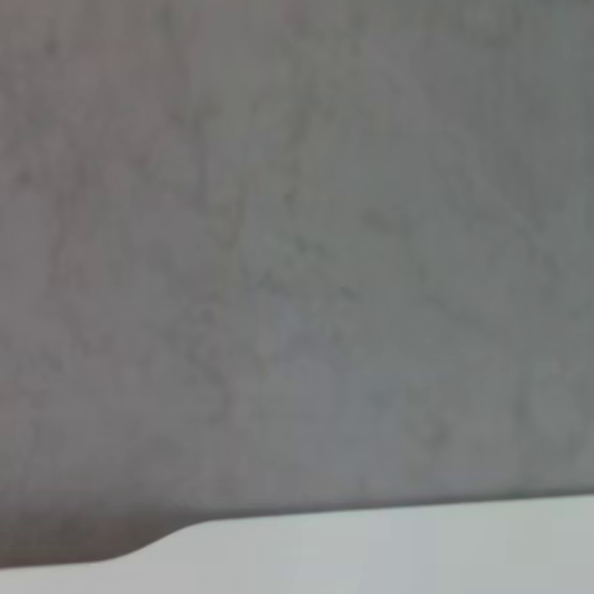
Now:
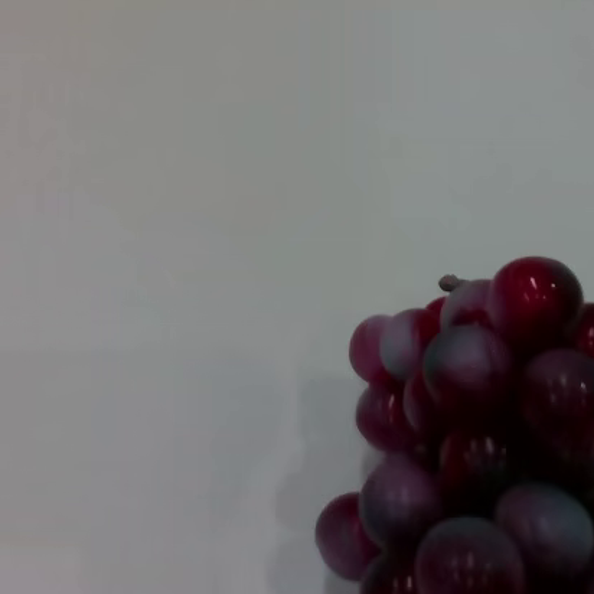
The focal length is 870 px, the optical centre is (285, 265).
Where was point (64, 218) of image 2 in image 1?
out of view
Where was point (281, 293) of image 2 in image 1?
out of view
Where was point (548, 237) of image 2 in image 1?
out of view
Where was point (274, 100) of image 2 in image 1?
out of view
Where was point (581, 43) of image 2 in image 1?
[461, 586]
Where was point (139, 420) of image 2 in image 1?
out of view
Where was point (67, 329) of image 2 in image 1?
out of view
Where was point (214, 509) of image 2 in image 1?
out of view
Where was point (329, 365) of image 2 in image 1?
out of view
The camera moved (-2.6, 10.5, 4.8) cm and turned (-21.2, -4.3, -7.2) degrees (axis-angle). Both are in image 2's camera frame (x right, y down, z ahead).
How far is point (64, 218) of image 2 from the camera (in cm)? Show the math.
Match in image 1: out of view, so can't triangulate
Estimated depth: about 32.9 cm
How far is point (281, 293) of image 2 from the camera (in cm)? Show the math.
Match in image 1: out of view, so can't triangulate
Estimated depth: about 29.9 cm
